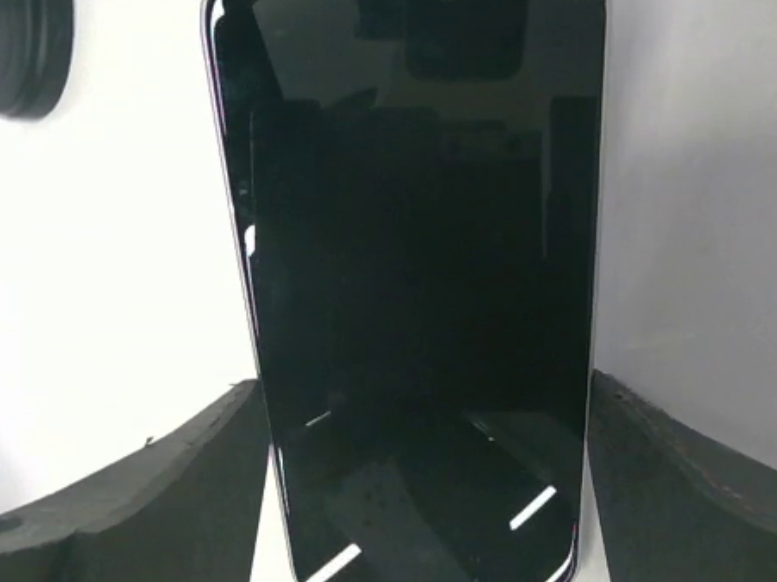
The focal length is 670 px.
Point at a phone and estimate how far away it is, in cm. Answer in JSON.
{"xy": [409, 97], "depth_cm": 11.7}
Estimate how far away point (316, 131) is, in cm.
12.0
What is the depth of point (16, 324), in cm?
38.0
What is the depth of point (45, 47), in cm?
26.8
